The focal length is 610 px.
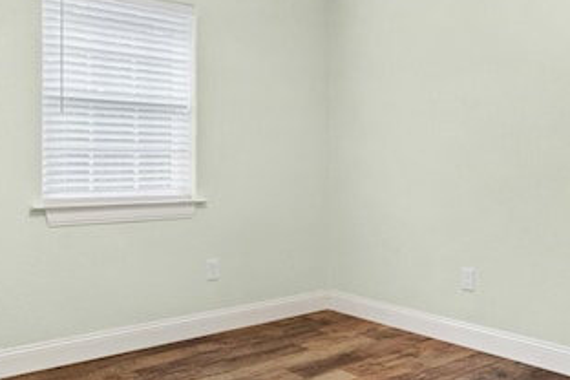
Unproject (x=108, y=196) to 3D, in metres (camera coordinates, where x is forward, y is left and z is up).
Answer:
(3.55, 1.01, -0.03)

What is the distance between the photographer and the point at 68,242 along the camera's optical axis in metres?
3.42

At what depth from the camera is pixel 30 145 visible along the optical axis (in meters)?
3.27

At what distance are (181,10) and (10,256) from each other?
68.9 inches

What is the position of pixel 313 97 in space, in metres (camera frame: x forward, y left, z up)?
(4.51, -0.21, 0.69)

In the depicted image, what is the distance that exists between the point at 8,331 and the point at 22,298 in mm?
173

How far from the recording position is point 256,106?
421 centimetres

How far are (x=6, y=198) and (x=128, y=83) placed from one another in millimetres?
937

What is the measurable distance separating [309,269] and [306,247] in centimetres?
17

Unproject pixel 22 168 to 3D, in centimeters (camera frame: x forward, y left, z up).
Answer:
(325, 137, 12)

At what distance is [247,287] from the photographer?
4.21 m

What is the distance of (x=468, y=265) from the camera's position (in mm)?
3667

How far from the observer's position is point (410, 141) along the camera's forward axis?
4.01m

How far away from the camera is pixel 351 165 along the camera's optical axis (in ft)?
14.6

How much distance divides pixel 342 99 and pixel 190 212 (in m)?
1.43

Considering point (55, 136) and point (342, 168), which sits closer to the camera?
point (55, 136)

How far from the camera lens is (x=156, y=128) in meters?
3.75

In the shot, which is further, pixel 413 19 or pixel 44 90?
pixel 413 19

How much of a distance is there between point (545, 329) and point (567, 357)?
17 cm

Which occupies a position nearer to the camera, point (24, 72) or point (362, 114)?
point (24, 72)

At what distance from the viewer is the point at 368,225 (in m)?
4.34
